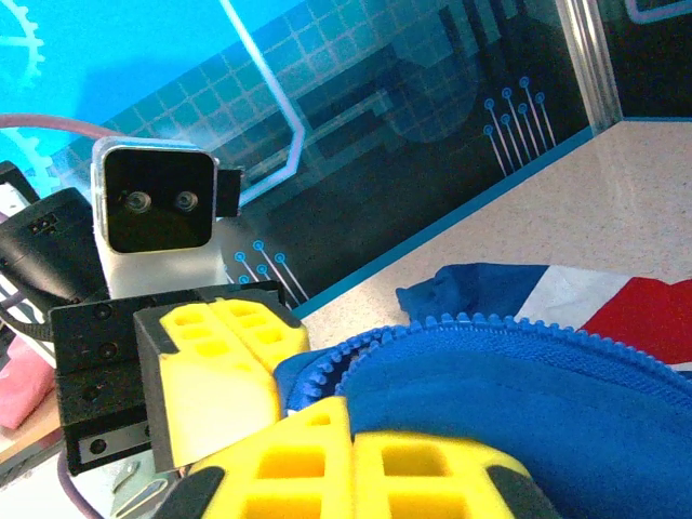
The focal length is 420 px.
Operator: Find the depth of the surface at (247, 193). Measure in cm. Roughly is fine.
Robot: 69 centimetres
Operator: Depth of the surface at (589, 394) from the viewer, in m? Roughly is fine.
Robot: 0.07 metres
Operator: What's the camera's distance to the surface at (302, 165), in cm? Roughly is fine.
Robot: 69 centimetres
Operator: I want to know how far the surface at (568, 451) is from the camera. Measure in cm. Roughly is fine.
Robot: 7 centimetres
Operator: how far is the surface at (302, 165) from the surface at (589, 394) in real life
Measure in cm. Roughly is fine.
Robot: 65 centimetres
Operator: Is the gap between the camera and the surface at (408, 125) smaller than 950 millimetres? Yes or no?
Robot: yes
